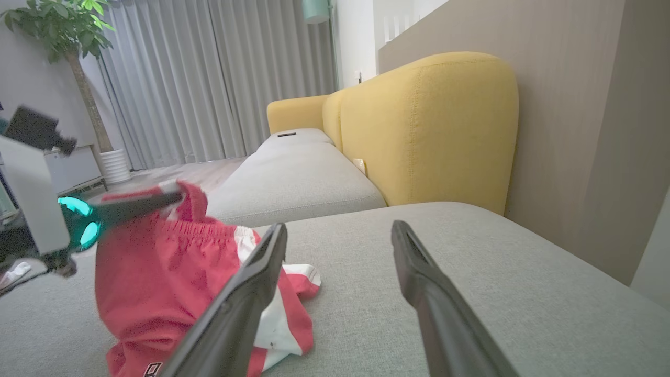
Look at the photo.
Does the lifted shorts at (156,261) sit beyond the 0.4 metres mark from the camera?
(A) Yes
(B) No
(B)
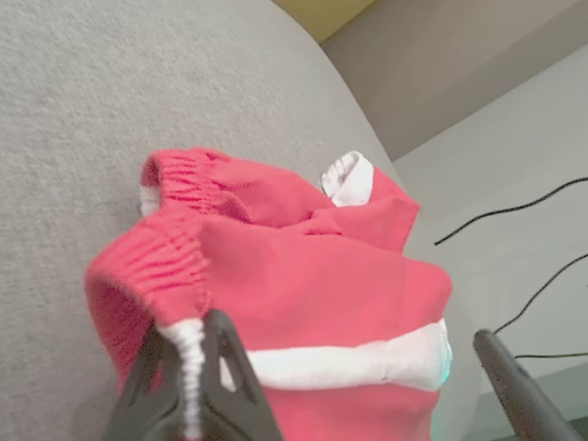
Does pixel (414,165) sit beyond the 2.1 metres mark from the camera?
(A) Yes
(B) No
(B)
